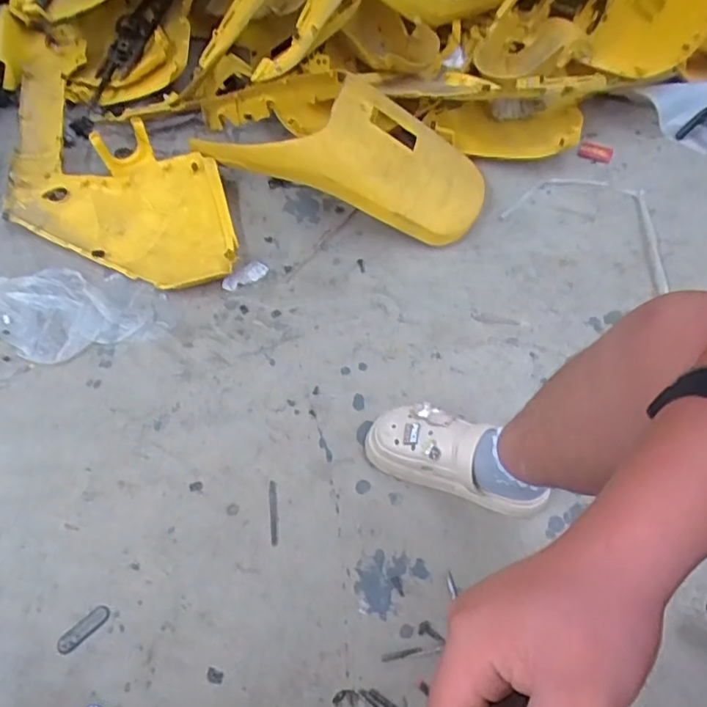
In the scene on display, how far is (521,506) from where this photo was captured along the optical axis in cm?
81.4

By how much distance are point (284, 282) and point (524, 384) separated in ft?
1.529

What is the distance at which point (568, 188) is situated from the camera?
1222 millimetres

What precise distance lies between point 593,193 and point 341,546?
0.886 m

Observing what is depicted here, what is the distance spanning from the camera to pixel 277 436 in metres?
0.910

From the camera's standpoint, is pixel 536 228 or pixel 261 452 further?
pixel 536 228

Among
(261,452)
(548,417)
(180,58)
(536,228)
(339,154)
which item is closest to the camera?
(548,417)

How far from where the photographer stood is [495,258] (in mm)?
1109

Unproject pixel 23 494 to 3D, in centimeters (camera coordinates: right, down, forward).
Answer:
(-49.0, 21.0, 86.5)

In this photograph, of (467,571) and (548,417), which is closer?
(548,417)

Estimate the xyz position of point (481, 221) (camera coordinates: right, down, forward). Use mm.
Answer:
(255, -264, 1158)

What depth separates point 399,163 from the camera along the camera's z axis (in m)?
1.047

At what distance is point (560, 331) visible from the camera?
102.6cm

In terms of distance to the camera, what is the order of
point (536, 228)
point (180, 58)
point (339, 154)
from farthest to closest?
point (180, 58), point (536, 228), point (339, 154)

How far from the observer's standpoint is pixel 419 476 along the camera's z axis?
0.850 m

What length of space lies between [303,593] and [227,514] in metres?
0.158

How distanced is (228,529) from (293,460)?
137 millimetres

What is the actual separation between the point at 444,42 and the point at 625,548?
56.78 inches

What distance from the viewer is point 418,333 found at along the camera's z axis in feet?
3.297

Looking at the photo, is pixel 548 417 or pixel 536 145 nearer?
pixel 548 417

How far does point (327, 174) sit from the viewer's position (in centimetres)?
101.6

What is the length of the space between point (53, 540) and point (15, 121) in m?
1.010

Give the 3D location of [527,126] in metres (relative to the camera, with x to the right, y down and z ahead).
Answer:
(0.389, -0.507, 1.300)
